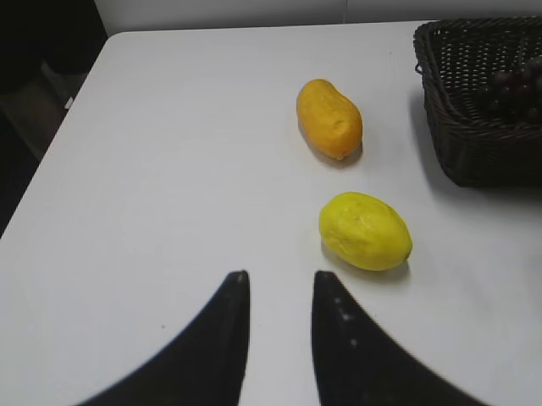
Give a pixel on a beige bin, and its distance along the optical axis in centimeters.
I can't tell, because I don't see any beige bin.
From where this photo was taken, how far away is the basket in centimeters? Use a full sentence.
The photo places the basket at a depth of 35.2 cm.
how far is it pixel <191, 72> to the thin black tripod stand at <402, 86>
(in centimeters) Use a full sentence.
I'd need a view that shows the thin black tripod stand, and this one doesn't.
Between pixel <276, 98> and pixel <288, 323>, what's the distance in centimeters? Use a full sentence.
The distance of pixel <276, 98> from pixel <288, 323> is about 28.7 cm.
